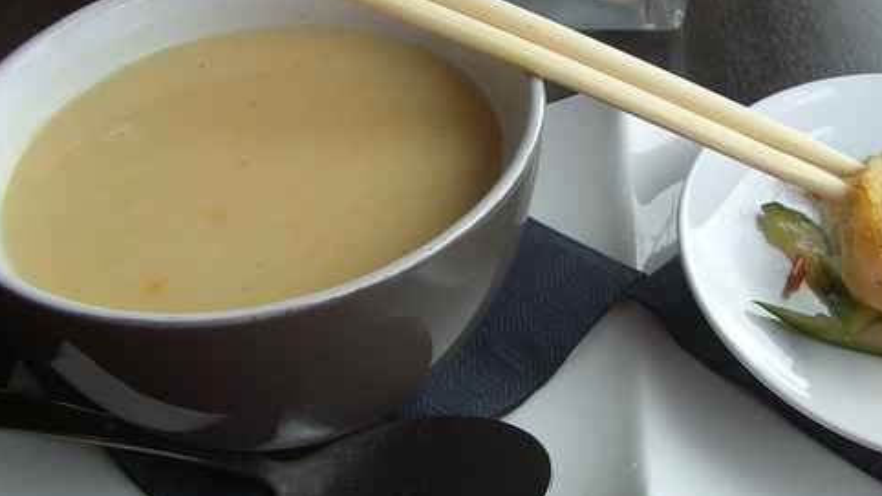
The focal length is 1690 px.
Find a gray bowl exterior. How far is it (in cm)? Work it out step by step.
Location: (290, 348)
Edge pixels: (81, 392), (491, 297)
Size in pixels = sqrt((491 - 81)^2 + (392 - 297)^2) = 421 px
Physical size: about 8.5 cm
Distance from the camera = focal length * physical size / size in pixels = 1690 * 8.5 / 421 = 34.1 cm
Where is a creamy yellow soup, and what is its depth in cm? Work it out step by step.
Location: (247, 169)
Edge pixels: (2, 224), (493, 118)
Size in pixels = sqrt((493 - 2)^2 + (224 - 118)^2) = 502 px
Physical size: about 11.2 cm
Distance from the camera = focal length * physical size / size in pixels = 1690 * 11.2 / 502 = 37.7 cm
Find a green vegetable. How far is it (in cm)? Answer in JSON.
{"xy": [846, 339], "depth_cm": 38.6}
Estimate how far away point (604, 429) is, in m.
0.373
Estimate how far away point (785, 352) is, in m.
0.384
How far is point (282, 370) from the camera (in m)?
0.336
